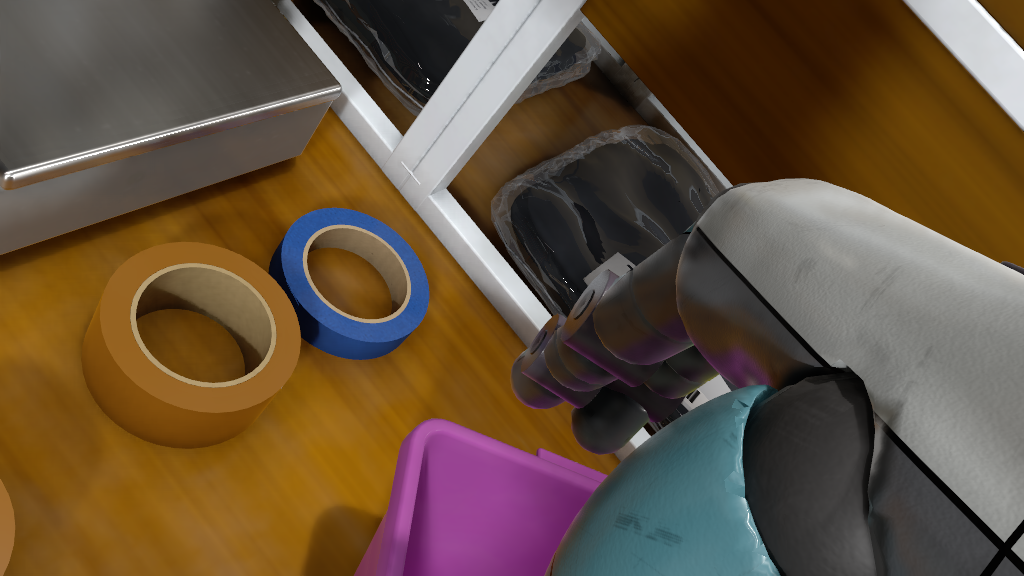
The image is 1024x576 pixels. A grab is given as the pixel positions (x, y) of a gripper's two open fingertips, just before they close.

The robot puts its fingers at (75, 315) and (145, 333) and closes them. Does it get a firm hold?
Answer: Yes

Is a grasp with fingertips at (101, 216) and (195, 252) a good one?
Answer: No

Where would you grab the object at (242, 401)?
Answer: [[63, 314], [155, 337]]

